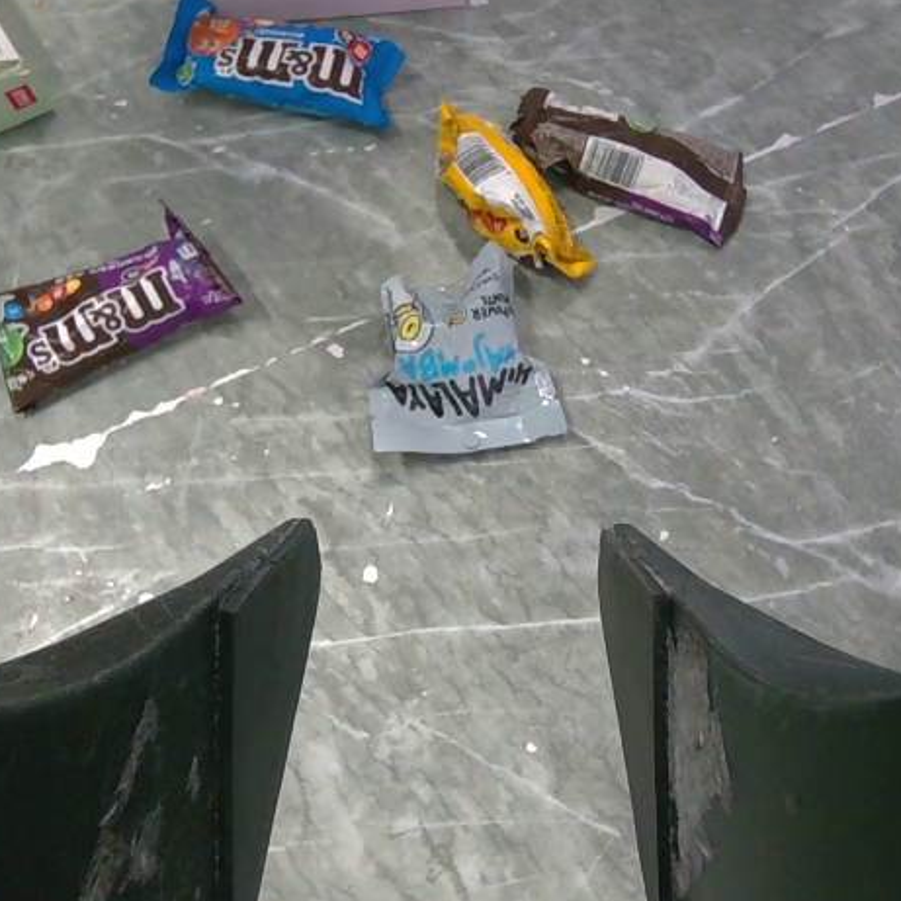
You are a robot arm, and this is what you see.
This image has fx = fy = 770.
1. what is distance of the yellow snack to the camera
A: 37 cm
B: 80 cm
A: 37 cm
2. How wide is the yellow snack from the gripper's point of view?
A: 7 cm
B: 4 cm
B: 4 cm
